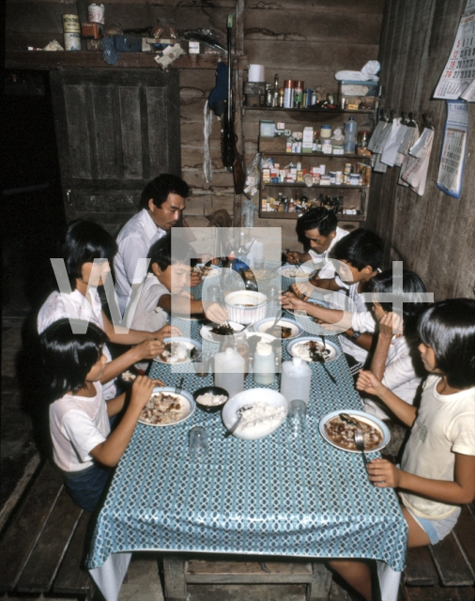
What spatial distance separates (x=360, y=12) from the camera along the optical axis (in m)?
5.19

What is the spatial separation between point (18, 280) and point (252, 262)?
5021 millimetres

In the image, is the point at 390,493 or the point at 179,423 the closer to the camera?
the point at 390,493

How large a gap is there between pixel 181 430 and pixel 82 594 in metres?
0.95

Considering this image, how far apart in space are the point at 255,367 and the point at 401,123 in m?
3.26

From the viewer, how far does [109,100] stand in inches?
212

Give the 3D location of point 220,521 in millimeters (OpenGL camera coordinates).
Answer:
(-74, -943, -1780)

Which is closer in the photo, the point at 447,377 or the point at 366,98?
the point at 447,377

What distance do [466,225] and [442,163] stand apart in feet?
2.36

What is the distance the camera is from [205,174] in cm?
584

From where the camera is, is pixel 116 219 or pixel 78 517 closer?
pixel 78 517

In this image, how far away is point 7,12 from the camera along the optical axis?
5.15m

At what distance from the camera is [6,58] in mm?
5145

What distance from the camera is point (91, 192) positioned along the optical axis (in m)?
5.79

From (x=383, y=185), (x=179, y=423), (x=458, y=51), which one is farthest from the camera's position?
(x=383, y=185)

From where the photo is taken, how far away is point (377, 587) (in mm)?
2102

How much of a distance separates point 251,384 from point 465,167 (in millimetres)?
2212

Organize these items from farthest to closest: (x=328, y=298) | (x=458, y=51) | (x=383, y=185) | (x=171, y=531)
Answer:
(x=383, y=185)
(x=328, y=298)
(x=458, y=51)
(x=171, y=531)

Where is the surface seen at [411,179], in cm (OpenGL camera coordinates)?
(165, 114, -395)

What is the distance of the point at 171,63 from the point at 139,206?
1.83 m

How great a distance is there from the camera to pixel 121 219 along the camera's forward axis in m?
5.88

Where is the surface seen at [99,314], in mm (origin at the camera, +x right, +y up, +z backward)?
(-1033, -102, -3111)

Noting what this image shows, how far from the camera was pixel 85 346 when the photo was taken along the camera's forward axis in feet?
6.96
